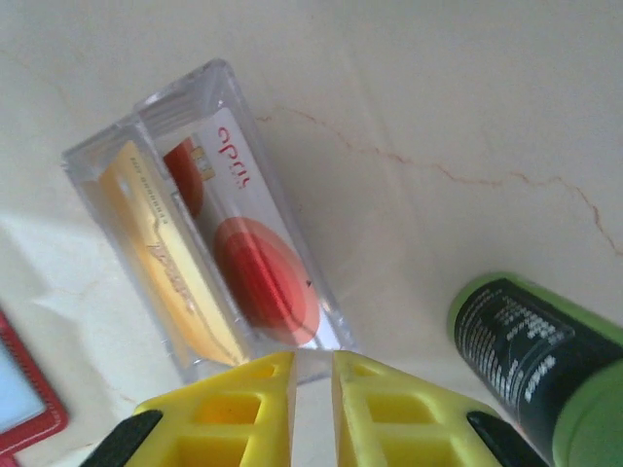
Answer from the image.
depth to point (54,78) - 16 cm
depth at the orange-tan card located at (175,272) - 15 cm
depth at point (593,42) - 16 cm
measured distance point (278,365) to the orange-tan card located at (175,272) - 8 cm
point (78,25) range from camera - 16 cm
